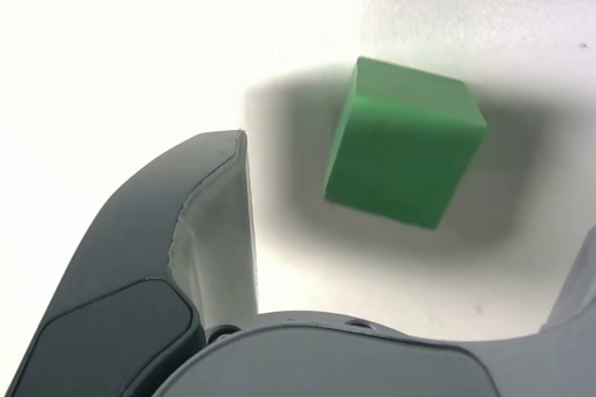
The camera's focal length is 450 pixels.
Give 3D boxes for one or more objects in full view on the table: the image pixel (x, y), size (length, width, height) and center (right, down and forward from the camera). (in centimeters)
green cube: [404, 140]; [4.0, 3.9, 4.2]; [3.3, -2.3, 16.1] cm

